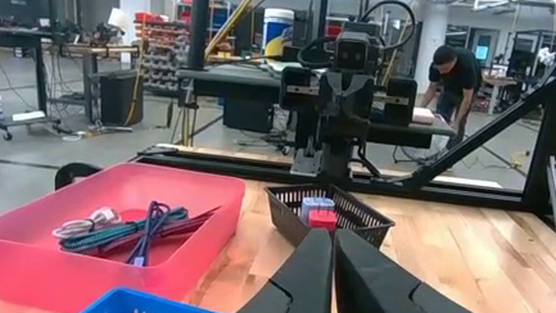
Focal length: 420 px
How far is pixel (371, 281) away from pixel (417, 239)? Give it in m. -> approx. 0.552 metres
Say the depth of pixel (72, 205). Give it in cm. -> approx. 48.5 centimetres
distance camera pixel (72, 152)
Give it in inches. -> approx. 109.3 inches
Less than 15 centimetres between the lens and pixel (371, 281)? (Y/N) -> Y
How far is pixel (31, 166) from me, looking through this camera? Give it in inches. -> approx. 98.7 inches
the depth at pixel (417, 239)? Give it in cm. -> approx. 58.5 centimetres
